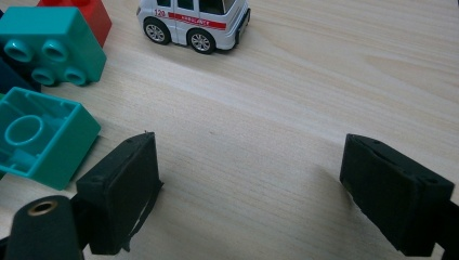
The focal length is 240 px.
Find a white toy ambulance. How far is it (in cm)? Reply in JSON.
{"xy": [201, 24], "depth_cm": 12.5}
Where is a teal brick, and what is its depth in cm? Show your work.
Position in the image: (50, 129)
Edge pixels: (30, 178), (55, 97)
Span in pixels = √((55 − 30)² + (178 − 97)²) = 85 px
True span ≈ 3.2 cm
Depth = focal length × true span / span in pixels = 240 × 3.2 / 85 = 9.0 cm
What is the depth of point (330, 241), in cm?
9.2
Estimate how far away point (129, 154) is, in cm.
7.0
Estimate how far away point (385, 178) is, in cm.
6.8
